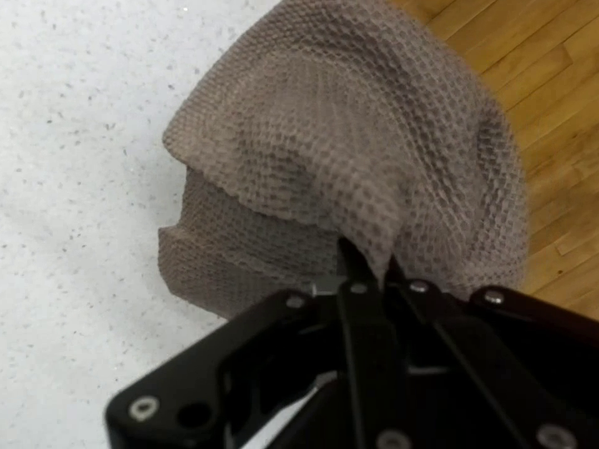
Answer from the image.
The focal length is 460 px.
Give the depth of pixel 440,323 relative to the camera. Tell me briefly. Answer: It's roughly 4.1 inches from the lens.
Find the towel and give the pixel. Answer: 326,125
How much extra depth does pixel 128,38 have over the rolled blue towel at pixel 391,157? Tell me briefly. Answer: I don't see the rolled blue towel anywhere in the frame.
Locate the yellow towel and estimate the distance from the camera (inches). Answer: There isn't a yellow towel in this view.
